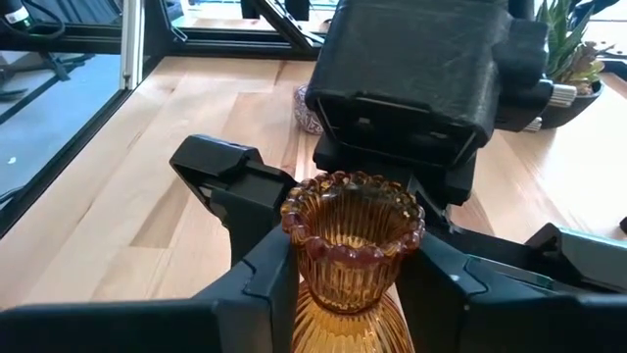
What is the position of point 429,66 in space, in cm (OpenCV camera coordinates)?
(3.0, -3.0, 8.4)

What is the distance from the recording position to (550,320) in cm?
4.1

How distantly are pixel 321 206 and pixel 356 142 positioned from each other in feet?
0.091

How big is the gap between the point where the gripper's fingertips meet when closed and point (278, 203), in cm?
3.1

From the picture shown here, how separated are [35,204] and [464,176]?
1.147 feet

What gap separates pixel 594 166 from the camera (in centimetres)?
34.4

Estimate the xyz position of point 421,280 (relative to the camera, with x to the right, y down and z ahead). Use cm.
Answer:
(2.5, 2.5, 7.8)

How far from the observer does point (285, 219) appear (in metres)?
0.089

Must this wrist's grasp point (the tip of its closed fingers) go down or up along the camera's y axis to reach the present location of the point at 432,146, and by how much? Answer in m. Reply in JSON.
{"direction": "up", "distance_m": 0.028}

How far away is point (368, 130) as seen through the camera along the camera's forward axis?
0.103m

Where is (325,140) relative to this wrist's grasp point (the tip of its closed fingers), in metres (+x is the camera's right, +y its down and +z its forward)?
(-0.008, -0.034, 0.020)

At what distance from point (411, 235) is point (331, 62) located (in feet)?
0.173

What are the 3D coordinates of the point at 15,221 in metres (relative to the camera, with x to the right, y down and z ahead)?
(-0.258, 0.037, 0.268)

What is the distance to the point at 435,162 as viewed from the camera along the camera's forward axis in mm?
111

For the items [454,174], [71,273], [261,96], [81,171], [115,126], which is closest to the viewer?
[454,174]

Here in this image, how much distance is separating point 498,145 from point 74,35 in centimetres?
67.6

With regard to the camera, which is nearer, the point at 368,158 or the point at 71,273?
the point at 368,158

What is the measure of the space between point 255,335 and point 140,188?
296mm

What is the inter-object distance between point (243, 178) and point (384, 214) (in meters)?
0.060

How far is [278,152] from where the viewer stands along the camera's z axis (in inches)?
13.61

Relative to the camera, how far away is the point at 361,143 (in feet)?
0.373

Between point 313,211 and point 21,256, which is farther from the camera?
point 21,256

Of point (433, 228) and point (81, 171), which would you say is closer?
point (433, 228)

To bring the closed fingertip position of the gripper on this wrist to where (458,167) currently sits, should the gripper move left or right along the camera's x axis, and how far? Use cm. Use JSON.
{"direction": "right", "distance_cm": 3.8}

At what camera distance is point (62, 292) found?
0.223m

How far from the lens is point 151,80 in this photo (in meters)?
0.456

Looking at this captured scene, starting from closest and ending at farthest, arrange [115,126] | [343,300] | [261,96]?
[343,300] < [115,126] < [261,96]
